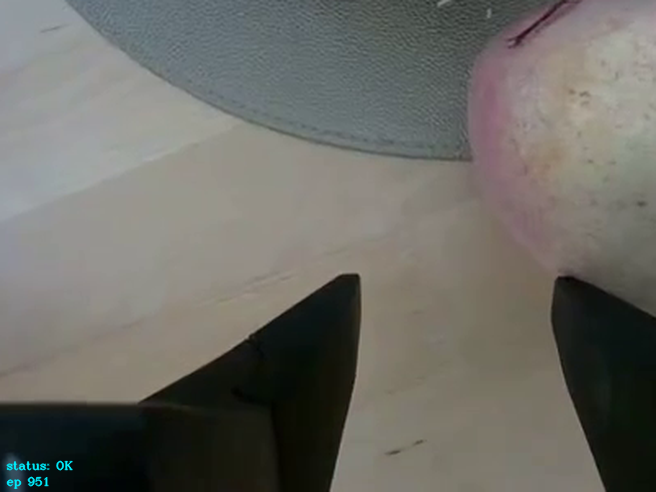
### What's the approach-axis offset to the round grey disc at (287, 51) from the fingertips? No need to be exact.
63 millimeters

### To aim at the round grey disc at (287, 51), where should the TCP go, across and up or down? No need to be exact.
45 millimeters left; 44 millimeters up

